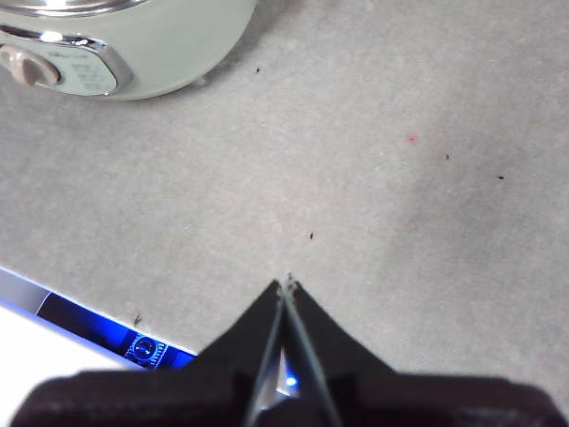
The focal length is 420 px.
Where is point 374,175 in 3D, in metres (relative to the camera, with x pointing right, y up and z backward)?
(0.084, 0.035, -0.393)

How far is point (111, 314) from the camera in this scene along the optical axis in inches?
14.10

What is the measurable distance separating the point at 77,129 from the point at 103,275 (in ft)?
0.440

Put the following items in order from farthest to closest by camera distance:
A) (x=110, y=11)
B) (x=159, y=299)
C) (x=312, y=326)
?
(x=159, y=299), (x=110, y=11), (x=312, y=326)

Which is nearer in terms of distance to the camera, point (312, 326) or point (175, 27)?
point (312, 326)

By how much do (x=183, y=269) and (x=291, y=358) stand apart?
27.3cm

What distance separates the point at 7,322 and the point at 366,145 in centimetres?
34.6

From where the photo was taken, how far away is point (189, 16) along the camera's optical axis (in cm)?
30.0

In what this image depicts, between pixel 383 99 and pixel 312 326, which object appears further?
pixel 383 99

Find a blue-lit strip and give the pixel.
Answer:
(121,337)

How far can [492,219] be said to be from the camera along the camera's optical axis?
1.281ft

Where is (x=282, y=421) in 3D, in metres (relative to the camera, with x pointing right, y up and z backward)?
(0.000, -0.042, -0.087)

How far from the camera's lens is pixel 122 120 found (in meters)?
0.389

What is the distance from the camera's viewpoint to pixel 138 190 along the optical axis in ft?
1.242

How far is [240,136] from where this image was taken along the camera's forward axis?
1.288 ft

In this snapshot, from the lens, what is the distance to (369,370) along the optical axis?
0.080 meters

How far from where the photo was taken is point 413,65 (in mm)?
414

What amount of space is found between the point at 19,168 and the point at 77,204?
61 millimetres
